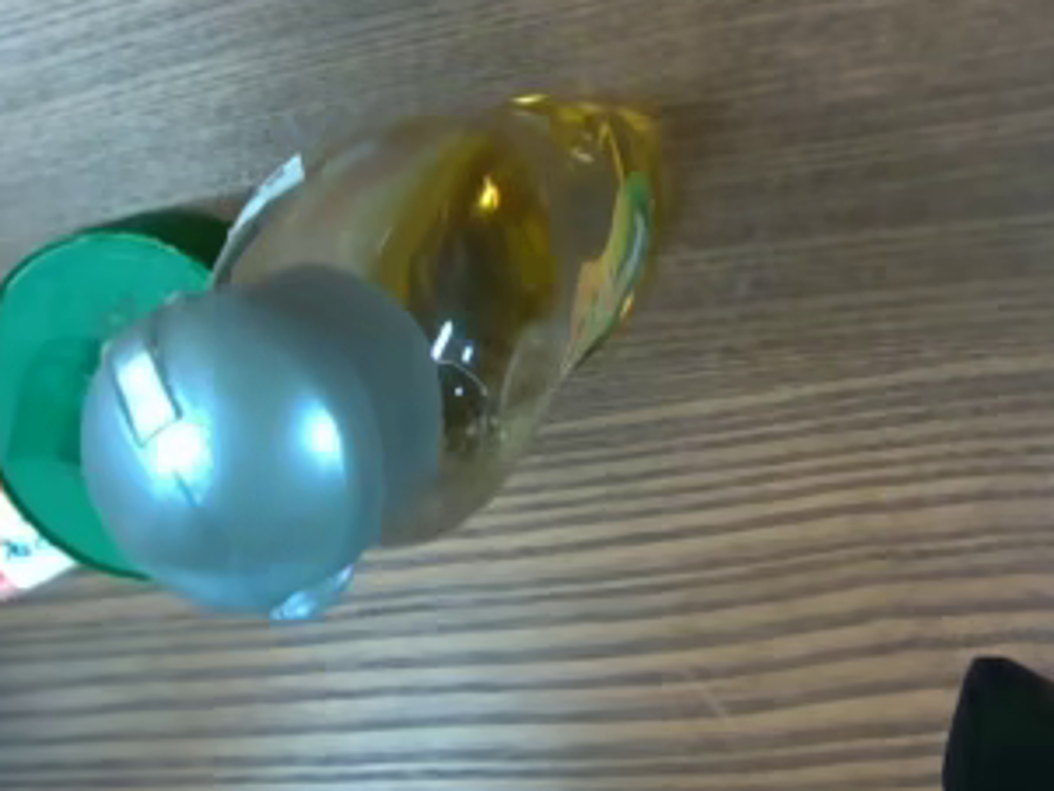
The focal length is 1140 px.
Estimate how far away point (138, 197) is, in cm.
29.0
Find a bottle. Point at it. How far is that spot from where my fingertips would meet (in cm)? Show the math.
Where the fingertips would meet: at (423, 711), depth ≈ 9.5 cm
Bottle: at (316, 404), depth ≈ 10.1 cm
Ahead = object depth - fingertip depth = 10.1 - 9.5 = 0.6 cm
Right of the fingertips ≈ -0.9 cm
Down from the fingertips ≈ -2.5 cm
Total distance = √(ahead² + right² + down²) = √(0.6² + (-0.9)² + (-2.5)²) = 2.7 cm
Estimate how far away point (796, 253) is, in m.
0.24
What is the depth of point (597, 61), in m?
0.25
